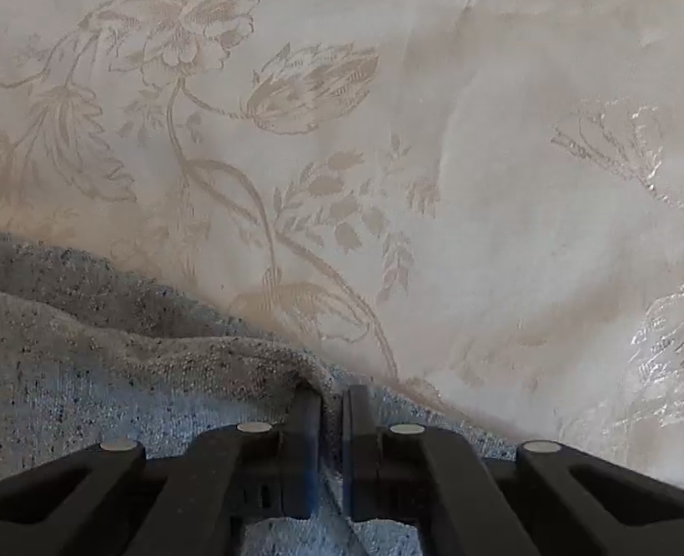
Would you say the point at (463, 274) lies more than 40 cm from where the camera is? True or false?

false

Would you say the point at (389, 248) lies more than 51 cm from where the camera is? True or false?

false

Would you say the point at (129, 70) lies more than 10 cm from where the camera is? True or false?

true

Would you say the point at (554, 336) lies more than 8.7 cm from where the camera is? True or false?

true

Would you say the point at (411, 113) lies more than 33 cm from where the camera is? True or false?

false

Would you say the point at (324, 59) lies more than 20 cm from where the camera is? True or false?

true

